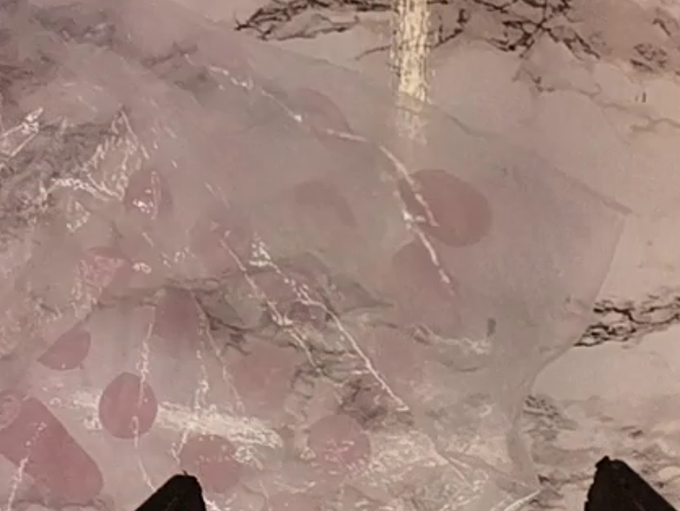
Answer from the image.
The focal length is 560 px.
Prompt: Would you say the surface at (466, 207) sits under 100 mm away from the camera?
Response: No.

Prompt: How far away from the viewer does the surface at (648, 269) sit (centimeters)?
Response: Somewhere near 19.2 cm.

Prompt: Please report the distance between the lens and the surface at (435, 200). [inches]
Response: It's roughly 8.1 in from the lens.

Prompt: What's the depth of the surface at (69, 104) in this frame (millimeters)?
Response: Roughly 238 mm.

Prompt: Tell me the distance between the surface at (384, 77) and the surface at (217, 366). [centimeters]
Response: The distance is about 13.6 cm.

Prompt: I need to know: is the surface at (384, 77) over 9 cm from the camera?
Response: Yes.

